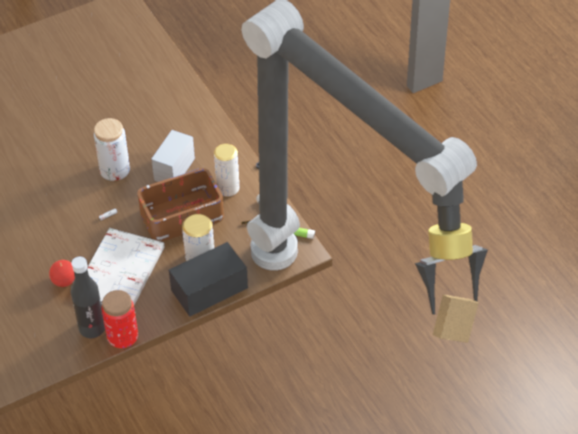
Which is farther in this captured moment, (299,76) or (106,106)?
(299,76)

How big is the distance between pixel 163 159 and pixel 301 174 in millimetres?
1124

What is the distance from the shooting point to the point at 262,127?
299.9cm

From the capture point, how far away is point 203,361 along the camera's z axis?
4.08 metres

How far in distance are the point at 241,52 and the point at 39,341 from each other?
1894mm

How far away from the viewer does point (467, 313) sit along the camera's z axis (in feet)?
9.55

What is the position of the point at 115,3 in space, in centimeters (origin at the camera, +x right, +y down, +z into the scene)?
(-46.5, -57.1, 391.5)

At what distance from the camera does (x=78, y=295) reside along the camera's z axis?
3.10 metres

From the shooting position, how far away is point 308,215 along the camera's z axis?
4.42 metres

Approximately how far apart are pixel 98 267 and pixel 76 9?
89.4 centimetres

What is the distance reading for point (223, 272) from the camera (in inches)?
126.99

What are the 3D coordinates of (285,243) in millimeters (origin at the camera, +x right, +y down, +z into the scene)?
(-7, 60, 3312)

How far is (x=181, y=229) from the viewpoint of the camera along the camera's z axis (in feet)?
11.09

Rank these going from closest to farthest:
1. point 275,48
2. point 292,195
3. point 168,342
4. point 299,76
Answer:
point 275,48 → point 168,342 → point 292,195 → point 299,76

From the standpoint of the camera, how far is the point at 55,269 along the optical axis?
326.9 centimetres

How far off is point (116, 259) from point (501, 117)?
5.772ft

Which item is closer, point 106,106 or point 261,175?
point 261,175

